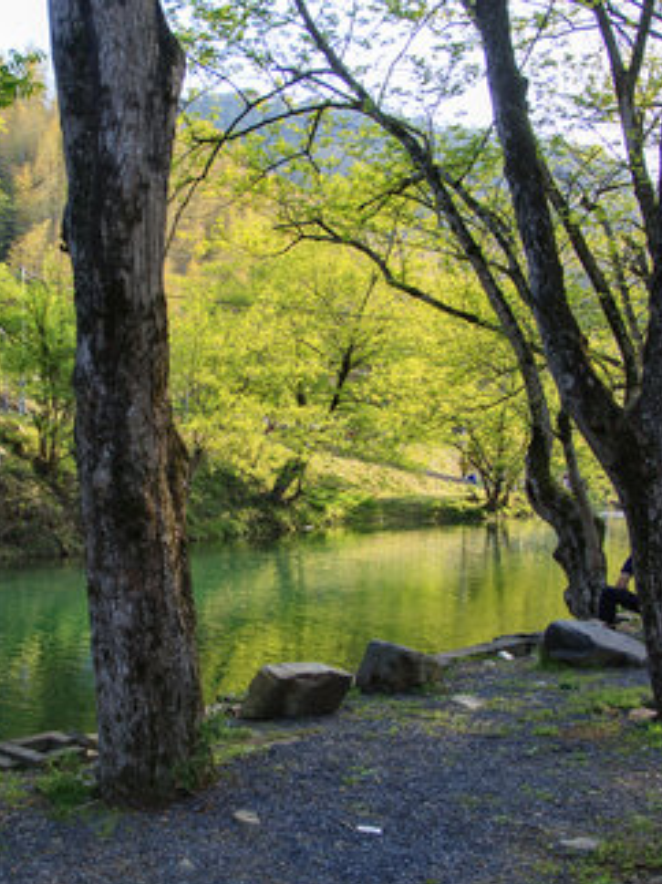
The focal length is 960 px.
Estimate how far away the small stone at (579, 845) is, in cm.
455.9
